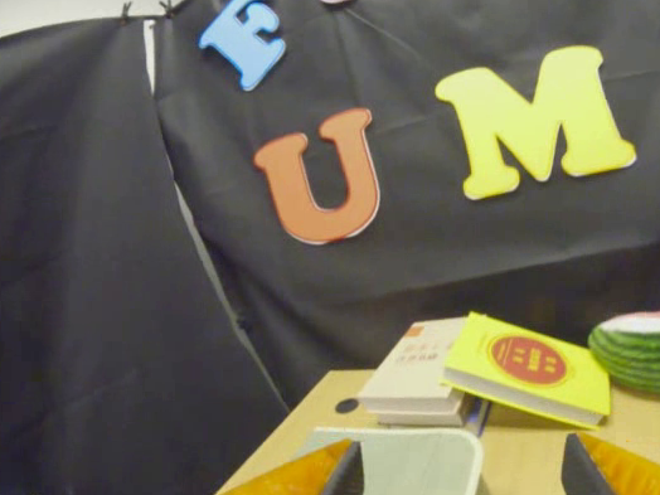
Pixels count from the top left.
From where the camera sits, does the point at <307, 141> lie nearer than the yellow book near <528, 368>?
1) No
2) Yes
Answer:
1
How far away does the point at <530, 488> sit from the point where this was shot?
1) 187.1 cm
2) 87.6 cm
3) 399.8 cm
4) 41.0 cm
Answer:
4
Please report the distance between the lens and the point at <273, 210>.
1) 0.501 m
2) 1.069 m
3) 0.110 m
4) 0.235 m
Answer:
2
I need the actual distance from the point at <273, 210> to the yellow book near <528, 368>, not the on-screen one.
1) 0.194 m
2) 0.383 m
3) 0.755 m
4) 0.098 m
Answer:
3
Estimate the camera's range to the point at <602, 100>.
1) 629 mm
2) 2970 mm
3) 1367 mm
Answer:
1
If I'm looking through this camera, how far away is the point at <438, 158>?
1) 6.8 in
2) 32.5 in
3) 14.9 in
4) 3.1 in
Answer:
2
